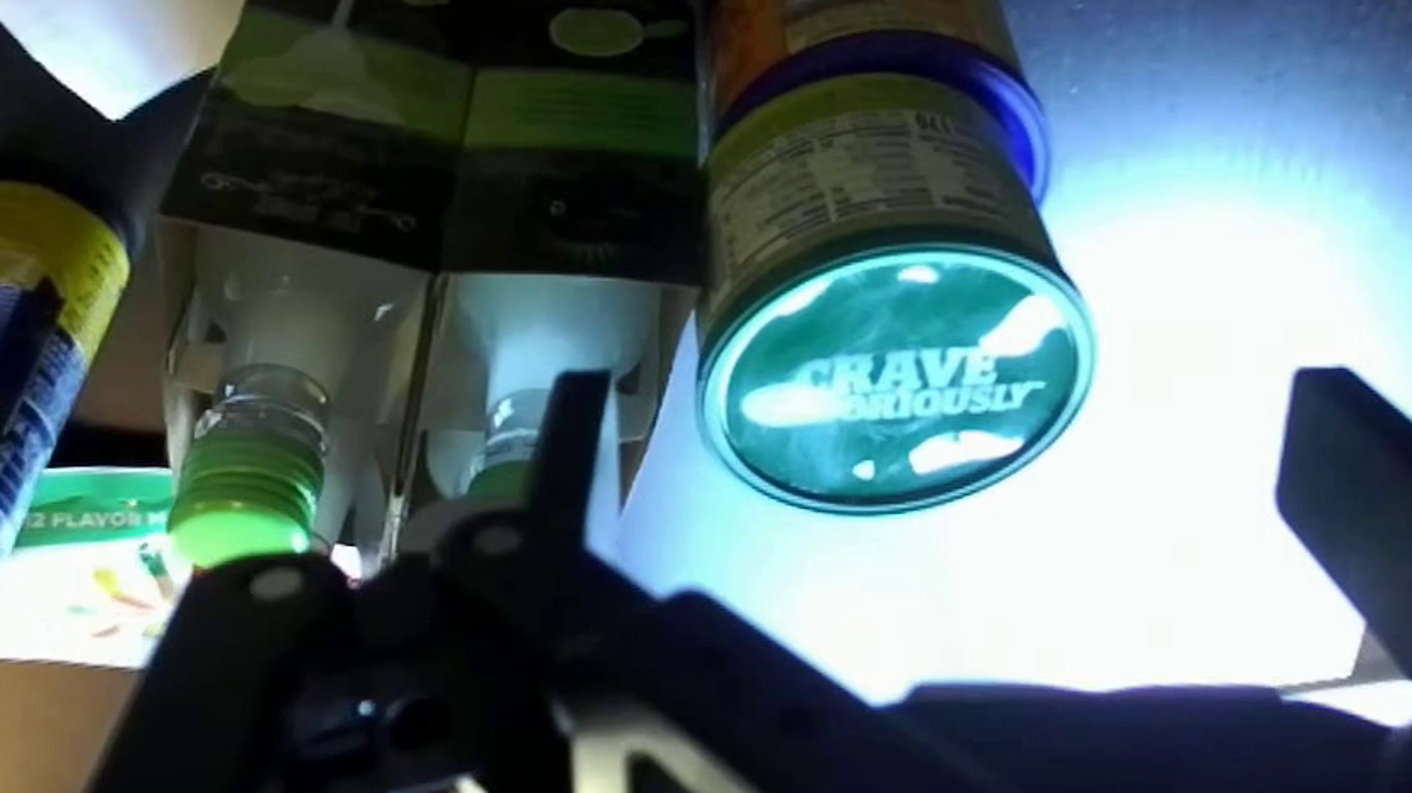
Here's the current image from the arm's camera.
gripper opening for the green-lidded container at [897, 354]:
7.2 cm
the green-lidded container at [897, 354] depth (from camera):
24.7 cm
